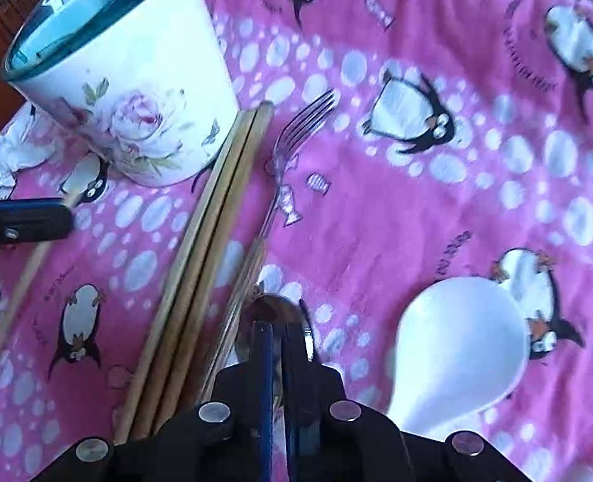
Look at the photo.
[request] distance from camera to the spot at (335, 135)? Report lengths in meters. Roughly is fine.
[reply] 0.21 meters
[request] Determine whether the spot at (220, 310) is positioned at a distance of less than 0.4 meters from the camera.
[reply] Yep
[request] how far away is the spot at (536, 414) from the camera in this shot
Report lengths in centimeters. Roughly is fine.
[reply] 12 centimeters
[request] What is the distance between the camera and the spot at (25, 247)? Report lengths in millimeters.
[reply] 240 millimeters
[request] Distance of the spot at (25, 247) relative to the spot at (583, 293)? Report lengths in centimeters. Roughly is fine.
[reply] 34 centimeters
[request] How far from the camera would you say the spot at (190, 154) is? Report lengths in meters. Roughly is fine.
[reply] 0.22 meters
